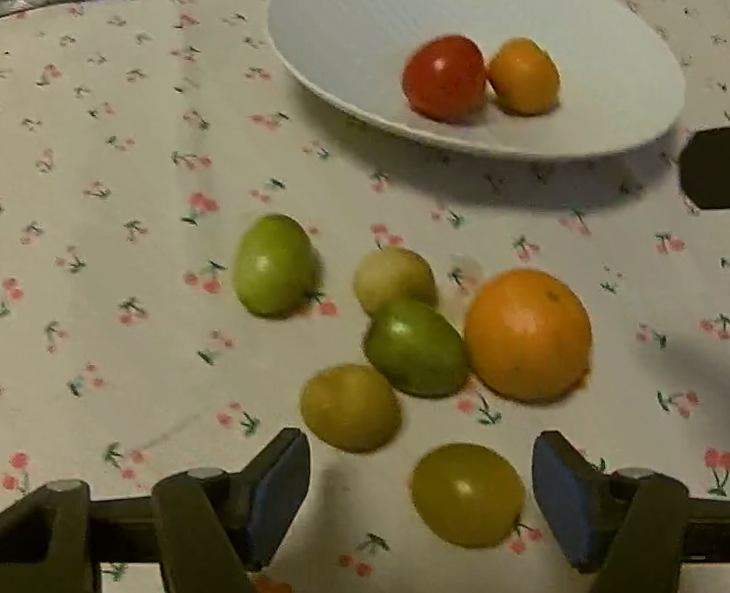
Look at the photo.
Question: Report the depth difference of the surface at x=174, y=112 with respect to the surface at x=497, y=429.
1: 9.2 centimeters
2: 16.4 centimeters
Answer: 1

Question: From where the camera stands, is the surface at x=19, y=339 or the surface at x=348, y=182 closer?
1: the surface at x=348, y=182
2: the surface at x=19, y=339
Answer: 2

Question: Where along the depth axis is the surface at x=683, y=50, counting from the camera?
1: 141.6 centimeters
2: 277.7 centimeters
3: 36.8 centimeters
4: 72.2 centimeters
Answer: 3

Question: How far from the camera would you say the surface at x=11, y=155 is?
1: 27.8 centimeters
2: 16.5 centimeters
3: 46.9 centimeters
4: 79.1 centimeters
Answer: 1

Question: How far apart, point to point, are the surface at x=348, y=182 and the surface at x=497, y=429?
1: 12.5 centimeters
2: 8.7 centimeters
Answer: 1

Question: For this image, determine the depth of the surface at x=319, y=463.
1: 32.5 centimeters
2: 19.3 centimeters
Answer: 2

